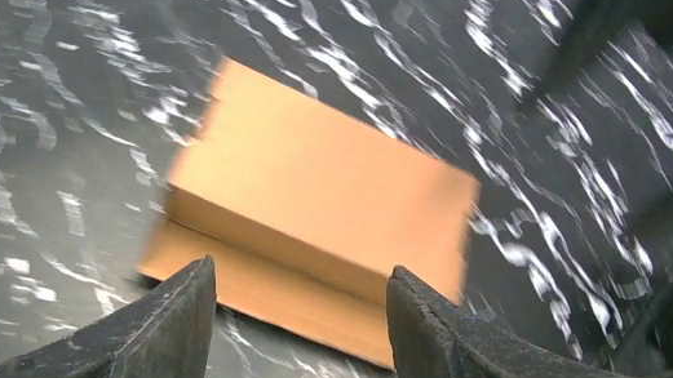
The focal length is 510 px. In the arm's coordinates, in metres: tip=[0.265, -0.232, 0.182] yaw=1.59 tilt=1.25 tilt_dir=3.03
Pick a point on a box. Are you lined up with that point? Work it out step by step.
Box: at (306, 203)
Spot straight below the gripper: (199, 339)
Gap right in the image ≈ 0.045 m
Gap up in the image ≈ 0.072 m
Image right, in the arm's axes = (cos(yaw), sin(yaw)) = (cos(1.59), sin(1.59)) = (-0.019, 1.000)
Image up, in the arm's axes = (-sin(yaw), cos(yaw)) = (-1.000, -0.019)
Move = gap right × image right + gap up × image up = 0.045 × (-0.019, 1.000) + 0.072 × (-1.000, -0.019) = (-0.073, 0.044) m
Target = tip + move = (0.265, -0.232) + (-0.073, 0.044) = (0.192, -0.188) m
Length of the move = √((-0.073)² + 0.044²) = 0.085 m
Lined up (within 0.02 m)? 0.085 ≥ 0.02, so no
